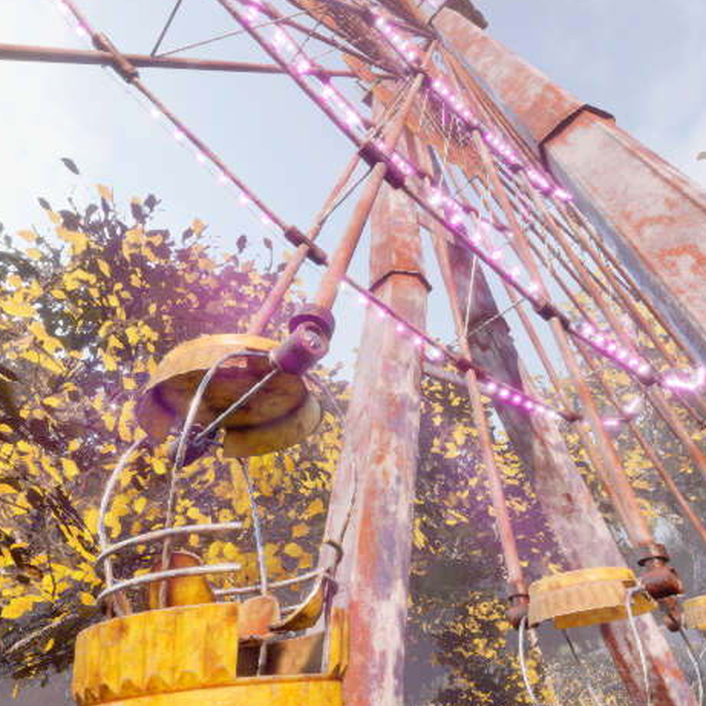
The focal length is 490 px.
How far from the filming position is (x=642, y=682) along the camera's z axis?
1398cm

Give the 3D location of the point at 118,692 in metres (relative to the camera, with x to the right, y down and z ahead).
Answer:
(-1.23, 1.77, 2.68)

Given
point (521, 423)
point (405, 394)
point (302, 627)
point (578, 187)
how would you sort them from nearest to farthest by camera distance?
point (302, 627)
point (578, 187)
point (405, 394)
point (521, 423)

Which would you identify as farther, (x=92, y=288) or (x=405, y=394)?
(x=92, y=288)

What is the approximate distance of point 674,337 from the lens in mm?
18288

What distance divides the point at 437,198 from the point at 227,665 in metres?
6.78

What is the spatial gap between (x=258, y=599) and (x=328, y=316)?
8.08ft

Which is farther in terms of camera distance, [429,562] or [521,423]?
[429,562]

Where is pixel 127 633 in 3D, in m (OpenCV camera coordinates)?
(-1.23, 1.51, 2.76)

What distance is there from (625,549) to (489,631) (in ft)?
116

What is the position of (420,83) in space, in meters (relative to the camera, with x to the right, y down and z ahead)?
(1.75, -7.09, 12.39)

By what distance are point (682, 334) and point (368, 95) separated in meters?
18.8

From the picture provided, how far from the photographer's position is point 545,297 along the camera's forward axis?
943 cm

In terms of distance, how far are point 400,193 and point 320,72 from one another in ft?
14.5

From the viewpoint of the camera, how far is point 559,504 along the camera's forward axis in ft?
49.5

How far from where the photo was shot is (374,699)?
7406mm

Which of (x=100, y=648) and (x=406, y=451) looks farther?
(x=406, y=451)

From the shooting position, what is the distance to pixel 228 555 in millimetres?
11788

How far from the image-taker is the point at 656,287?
670 centimetres

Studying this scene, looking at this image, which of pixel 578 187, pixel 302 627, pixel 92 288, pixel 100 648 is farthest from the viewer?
pixel 92 288

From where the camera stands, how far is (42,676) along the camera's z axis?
53.1 meters

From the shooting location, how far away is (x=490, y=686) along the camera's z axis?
89.0ft

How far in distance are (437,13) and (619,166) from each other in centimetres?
1455
